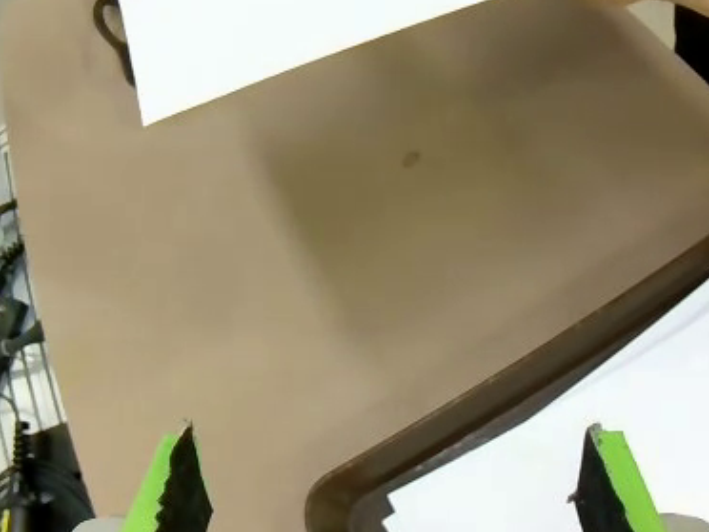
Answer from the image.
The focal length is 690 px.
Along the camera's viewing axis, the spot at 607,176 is 49.3 centimeters out.
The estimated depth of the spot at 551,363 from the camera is 43.3 centimeters.
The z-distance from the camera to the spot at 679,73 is 51.0 centimeters.
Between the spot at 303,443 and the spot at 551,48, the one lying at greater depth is the spot at 551,48.
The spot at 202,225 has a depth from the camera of 57.9 centimeters.
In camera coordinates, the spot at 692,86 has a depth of 50.2 centimeters.
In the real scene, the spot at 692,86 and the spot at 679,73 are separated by 1.7 centimeters, point to point.
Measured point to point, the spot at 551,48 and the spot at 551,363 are 28.1 centimeters apart.
